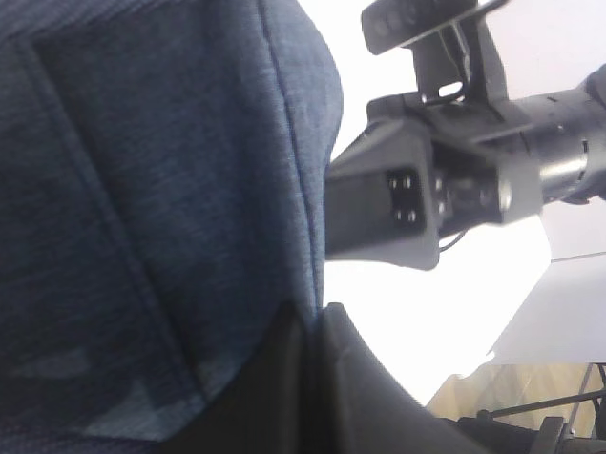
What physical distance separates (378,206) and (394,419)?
0.118 meters

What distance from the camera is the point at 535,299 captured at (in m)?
1.705

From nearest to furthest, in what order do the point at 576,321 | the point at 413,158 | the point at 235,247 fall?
the point at 235,247 < the point at 413,158 < the point at 576,321

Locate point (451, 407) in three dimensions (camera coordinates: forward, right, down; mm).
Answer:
(1890, 587, 712)

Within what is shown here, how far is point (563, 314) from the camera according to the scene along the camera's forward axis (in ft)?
5.554

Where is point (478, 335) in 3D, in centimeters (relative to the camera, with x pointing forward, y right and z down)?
(56.1, 20.7, 12.7)

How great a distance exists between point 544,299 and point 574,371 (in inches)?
63.09

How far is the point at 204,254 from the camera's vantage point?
125 millimetres

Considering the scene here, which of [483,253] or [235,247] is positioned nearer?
[235,247]

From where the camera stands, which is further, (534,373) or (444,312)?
(534,373)

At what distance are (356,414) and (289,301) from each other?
0.162ft

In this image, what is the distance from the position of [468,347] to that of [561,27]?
0.571 meters

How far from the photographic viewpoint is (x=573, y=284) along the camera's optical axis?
5.249 feet

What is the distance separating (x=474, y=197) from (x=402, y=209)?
3.2cm

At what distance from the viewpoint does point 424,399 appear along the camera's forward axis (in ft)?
1.482

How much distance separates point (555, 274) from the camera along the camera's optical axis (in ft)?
5.268

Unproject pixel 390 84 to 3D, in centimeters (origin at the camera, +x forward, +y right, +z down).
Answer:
(52.7, 9.9, -16.1)

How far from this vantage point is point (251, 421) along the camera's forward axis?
0.070 m

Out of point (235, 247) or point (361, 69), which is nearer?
point (235, 247)

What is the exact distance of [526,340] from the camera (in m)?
1.864

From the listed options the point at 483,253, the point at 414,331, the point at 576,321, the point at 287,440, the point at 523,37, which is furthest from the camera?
the point at 576,321

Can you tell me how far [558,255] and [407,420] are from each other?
1.719 meters

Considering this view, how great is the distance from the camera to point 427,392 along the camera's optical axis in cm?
45.8
